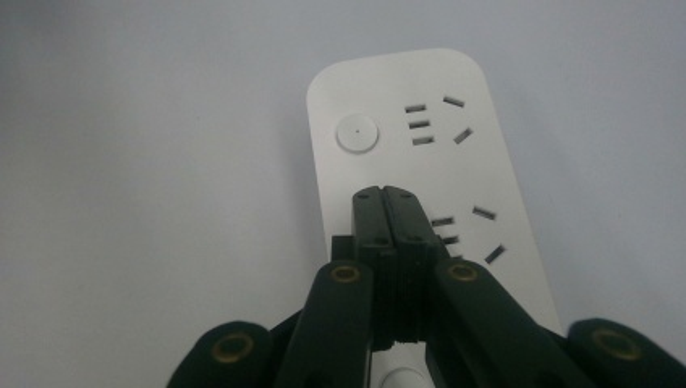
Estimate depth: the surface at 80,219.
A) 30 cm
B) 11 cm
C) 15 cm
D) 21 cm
C

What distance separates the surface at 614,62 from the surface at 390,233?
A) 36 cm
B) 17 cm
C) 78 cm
B

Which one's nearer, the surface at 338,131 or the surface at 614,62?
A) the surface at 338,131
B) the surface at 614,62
A

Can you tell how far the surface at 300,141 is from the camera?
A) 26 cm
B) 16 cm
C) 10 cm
B

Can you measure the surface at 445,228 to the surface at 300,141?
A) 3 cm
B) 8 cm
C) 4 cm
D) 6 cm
B

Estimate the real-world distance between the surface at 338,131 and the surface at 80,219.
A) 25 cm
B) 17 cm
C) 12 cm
C

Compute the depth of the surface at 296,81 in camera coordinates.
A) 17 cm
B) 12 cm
A

